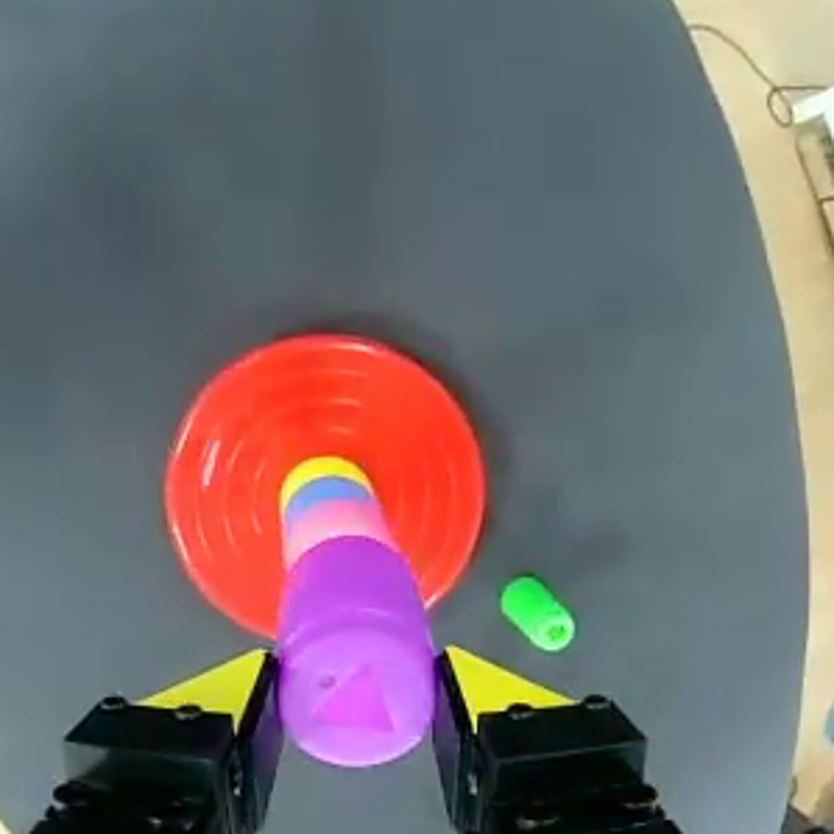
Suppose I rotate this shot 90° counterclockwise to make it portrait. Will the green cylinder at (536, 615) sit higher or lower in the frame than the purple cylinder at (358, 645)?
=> higher
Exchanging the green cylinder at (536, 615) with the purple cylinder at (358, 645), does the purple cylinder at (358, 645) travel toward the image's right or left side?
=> right
